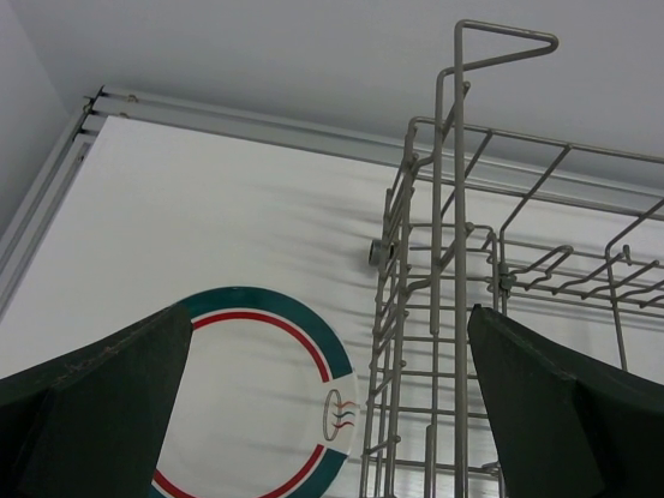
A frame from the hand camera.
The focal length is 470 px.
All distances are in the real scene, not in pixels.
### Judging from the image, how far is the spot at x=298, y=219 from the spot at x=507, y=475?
0.390 m

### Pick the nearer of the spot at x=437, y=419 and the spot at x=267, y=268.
the spot at x=437, y=419

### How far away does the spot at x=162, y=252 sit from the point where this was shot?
0.453 m

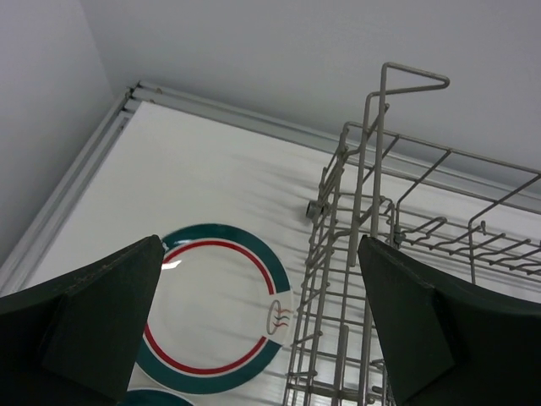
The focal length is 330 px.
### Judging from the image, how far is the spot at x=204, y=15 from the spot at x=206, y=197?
0.259 m

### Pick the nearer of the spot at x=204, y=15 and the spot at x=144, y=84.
the spot at x=204, y=15

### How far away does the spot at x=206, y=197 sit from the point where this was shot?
0.477 m

